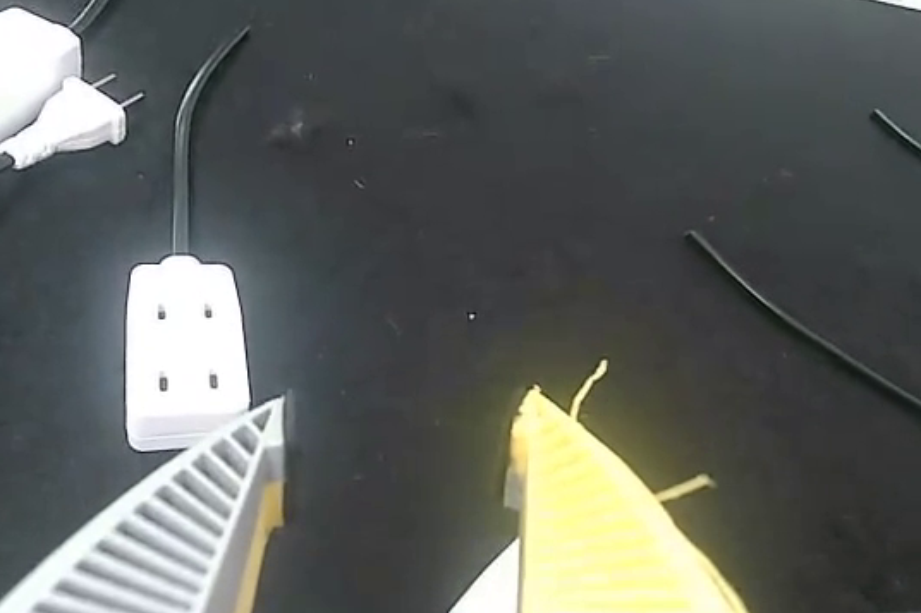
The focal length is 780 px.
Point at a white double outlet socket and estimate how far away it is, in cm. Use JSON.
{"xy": [182, 351], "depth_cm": 19.7}
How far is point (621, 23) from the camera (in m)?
0.382
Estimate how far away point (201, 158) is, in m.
0.269
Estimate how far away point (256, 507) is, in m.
0.105
